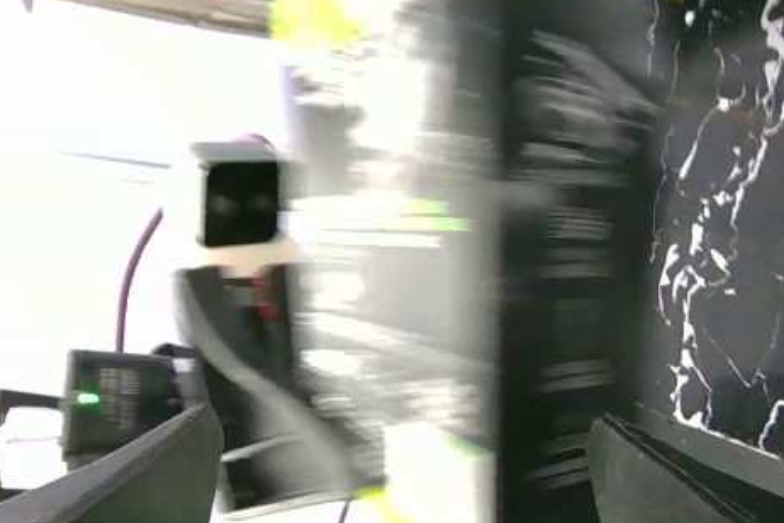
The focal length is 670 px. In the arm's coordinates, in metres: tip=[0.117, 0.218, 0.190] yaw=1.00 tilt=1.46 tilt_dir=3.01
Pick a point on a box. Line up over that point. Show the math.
Box: at (476, 92)
Where the gripper would land: (456, 434)
Offset right in the picture: about 0.036 m
Offset up in the picture: about 0.064 m
Picture right, in the arm's axes = (cos(yaw), sin(yaw)) = (cos(1.00), sin(1.00)) = (0.540, 0.841)
Picture up, in the arm's axes = (-sin(yaw), cos(yaw)) = (-0.841, 0.540)
Move = offset right * picture right + offset up * picture up = 0.036 * (0.540, 0.841) + 0.064 * (-0.841, 0.540) = (-0.034, 0.065) m
Goal = tip + move = (0.117, 0.218) + (-0.034, 0.065) = (0.083, 0.283) m
Distance to move = sqrt((-0.034)^2 + 0.065^2) = 0.073 m
Lined up before moving (within 0.02 m)? 0.073 >= 0.02, so no
